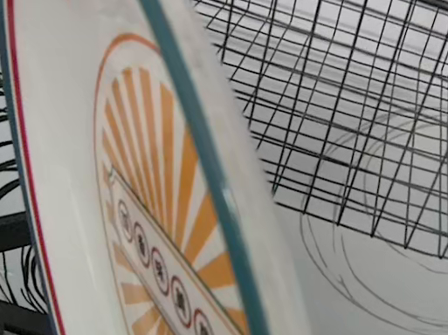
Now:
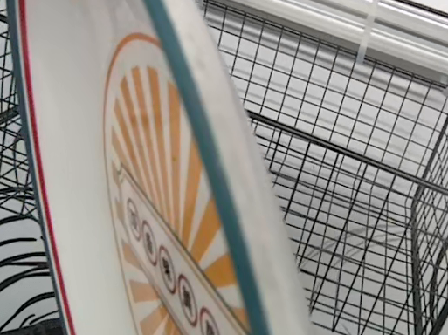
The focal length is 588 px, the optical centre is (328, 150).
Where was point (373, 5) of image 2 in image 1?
out of view
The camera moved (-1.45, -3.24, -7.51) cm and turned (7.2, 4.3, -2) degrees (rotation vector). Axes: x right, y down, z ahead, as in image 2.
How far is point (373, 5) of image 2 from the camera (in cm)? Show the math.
Match in image 1: out of view, so can't triangulate
Depth ≈ 37.1 cm
